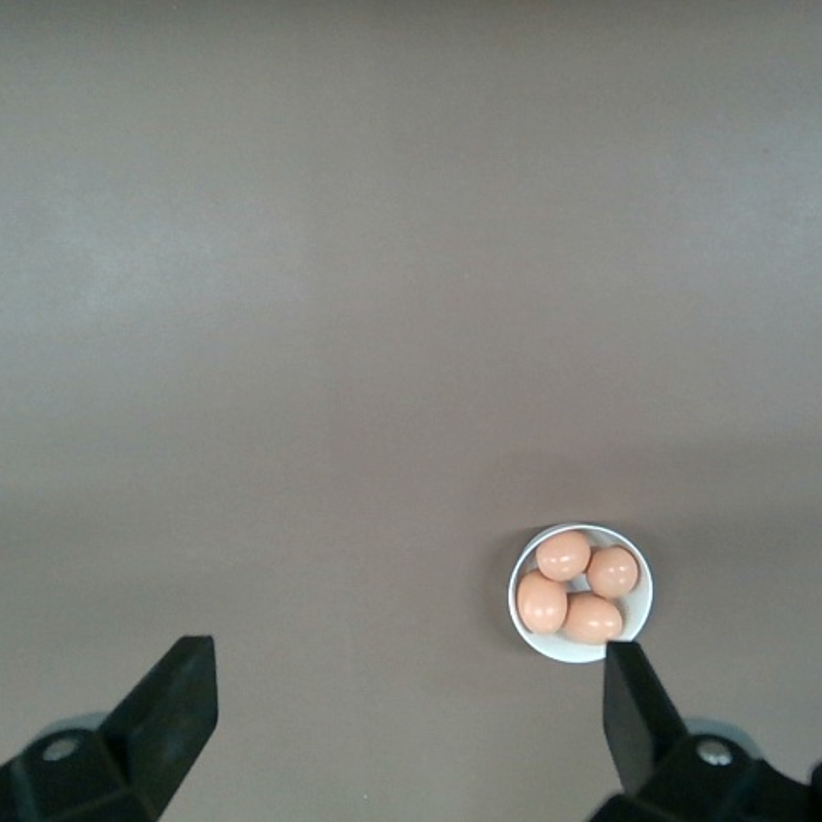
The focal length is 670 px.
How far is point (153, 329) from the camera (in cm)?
55.1
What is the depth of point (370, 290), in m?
0.552
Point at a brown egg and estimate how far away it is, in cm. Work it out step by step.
Location: (542, 598)
Endpoints: (542, 574), (542, 632)
Span in the image = 632 - 574 = 58 px
Actual span ~ 4.7 cm
Distance = focal length * actual span / span in the image = 670 * 4.7 / 58 = 54.3 cm
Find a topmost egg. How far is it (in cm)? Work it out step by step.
Location: (560, 555)
Endpoints: (540, 568), (588, 544)
Span in the image = sqrt((588 - 540)**2 + (568 - 544)**2) = 54 px
Actual span ~ 4.4 cm
Distance = focal length * actual span / span in the image = 670 * 4.4 / 54 = 54.6 cm
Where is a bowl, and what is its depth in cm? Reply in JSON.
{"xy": [636, 607], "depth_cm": 55.6}
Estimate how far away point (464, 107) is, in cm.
53.3
